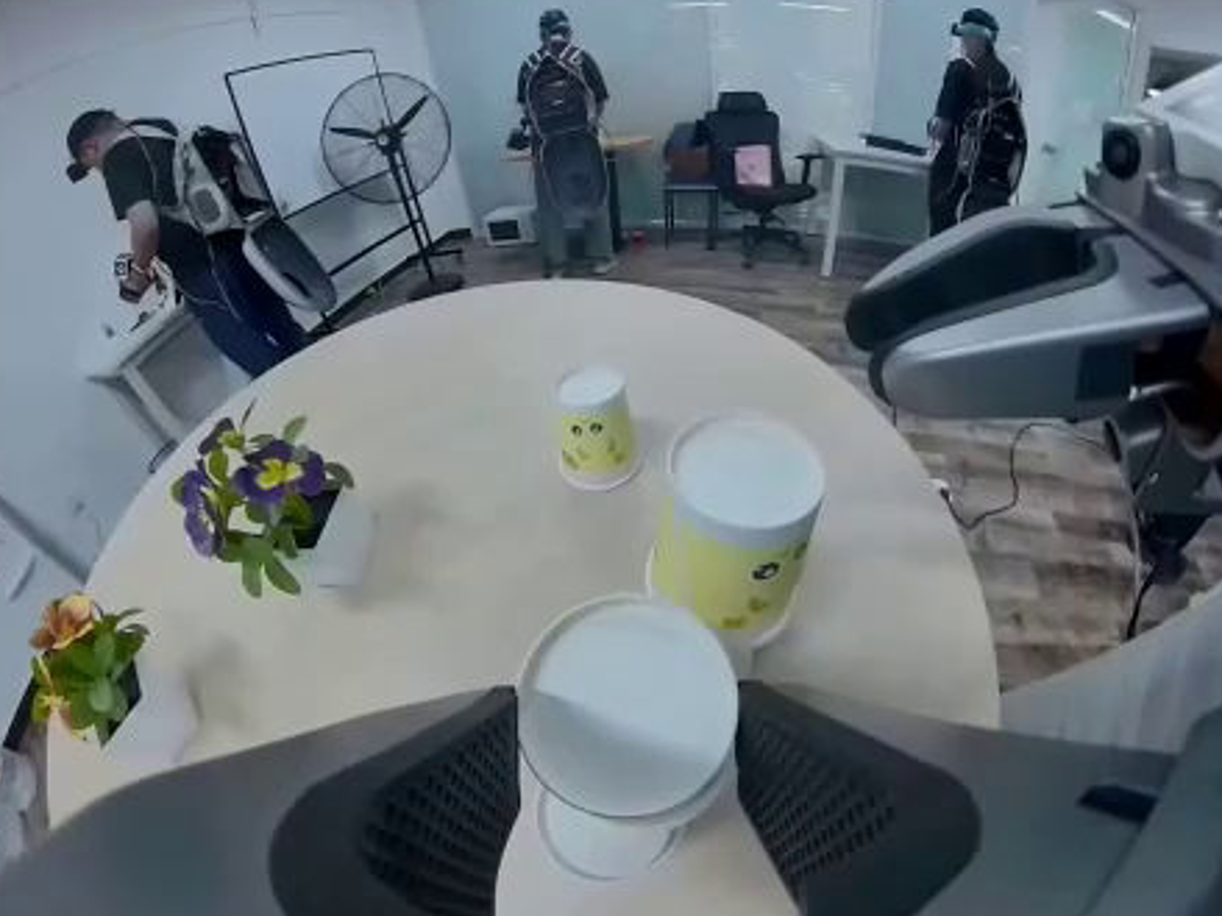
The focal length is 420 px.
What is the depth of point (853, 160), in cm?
173.7
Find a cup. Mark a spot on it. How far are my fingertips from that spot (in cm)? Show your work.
Where the fingertips would meet: at (652, 679), depth ≈ 11.0 cm
Cup: at (602, 452), depth ≈ 31.8 cm
Forward = object depth - fingertip depth = 31.8 - 11.0 = 20.8 cm
Right of the fingertips ≈ -2.4 cm
Down from the fingertips ≈ -7.9 cm
Distance = √(forward² + right² + down²) = √(20.8² + (-2.4)² + (-7.9)²) = 22.4 cm
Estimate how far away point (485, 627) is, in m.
0.276
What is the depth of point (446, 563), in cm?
31.2
